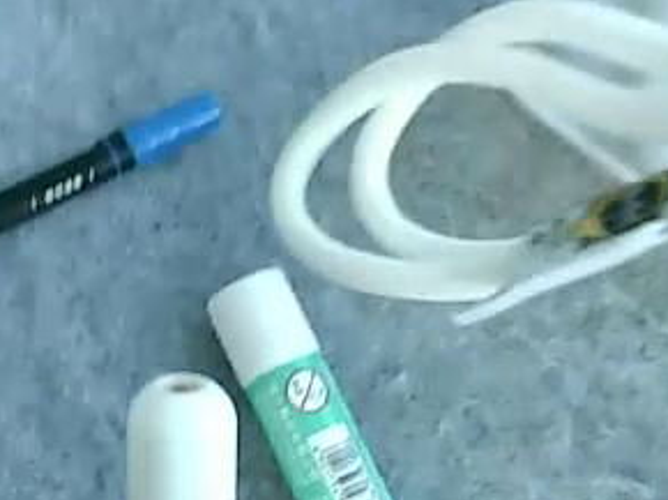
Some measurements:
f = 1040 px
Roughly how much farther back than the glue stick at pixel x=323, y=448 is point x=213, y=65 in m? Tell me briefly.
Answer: Roughly 0.044 m.
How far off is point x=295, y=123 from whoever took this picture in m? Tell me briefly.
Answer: Roughly 0.267 m.
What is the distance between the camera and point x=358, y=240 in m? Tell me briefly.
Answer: I'd estimate 0.262 m.
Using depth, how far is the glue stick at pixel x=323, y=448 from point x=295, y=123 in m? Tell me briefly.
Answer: They're about 0.087 m apart.
